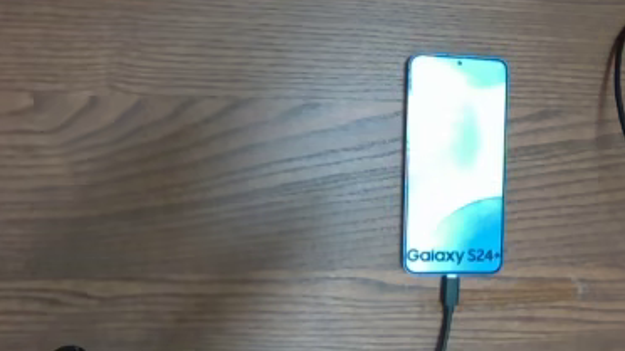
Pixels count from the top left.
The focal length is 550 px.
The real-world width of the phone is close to 0.074 meters.
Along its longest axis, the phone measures 0.157 meters.
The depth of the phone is 0.395 meters.
